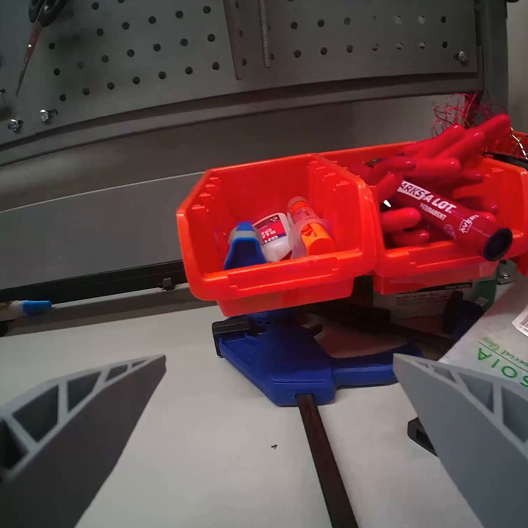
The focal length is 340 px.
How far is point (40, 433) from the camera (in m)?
0.066
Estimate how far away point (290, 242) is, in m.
0.240
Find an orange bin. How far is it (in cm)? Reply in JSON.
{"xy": [199, 217], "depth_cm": 19.1}
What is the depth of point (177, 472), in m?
0.205
